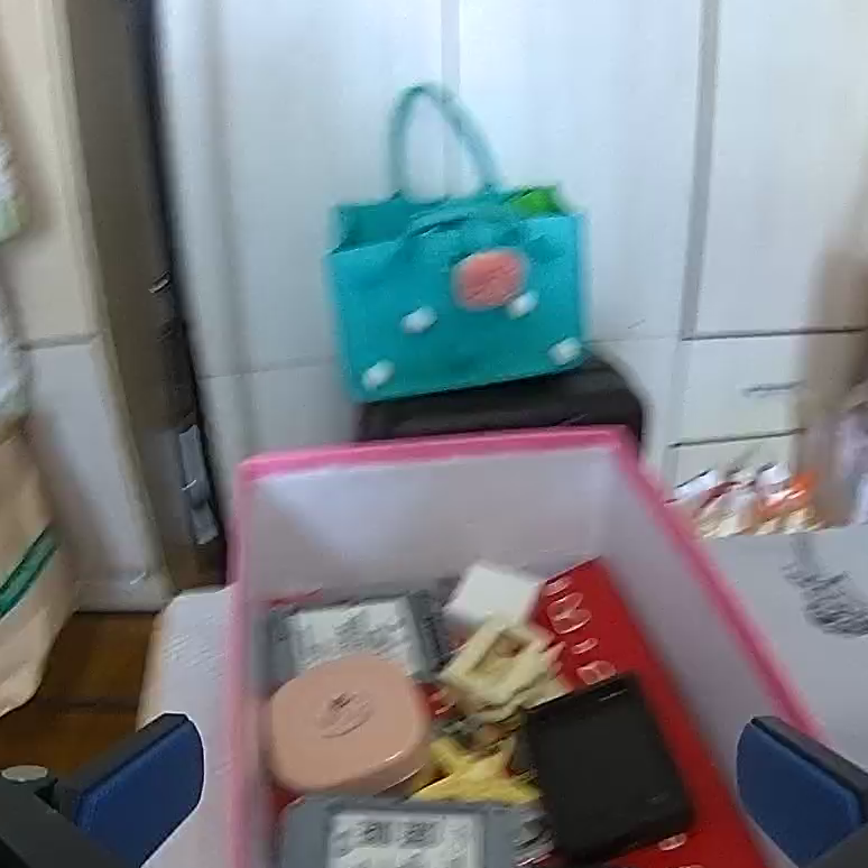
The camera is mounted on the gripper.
Question: Would the pink box at <741, 621> be left of centre in a horizontally flipped copy of this image?
Answer: yes

Question: If you read the photo like a line of English text, does the pink box at <741, 621> come before or after the middle?
Answer: after

Question: Which direction, right or left, would you tug the black phone to get it nearer the middle of the image?
Answer: left

Question: To stack the gray drive on top of the black phone, which way across the picture must the gray drive be moved, left or right?
Answer: right

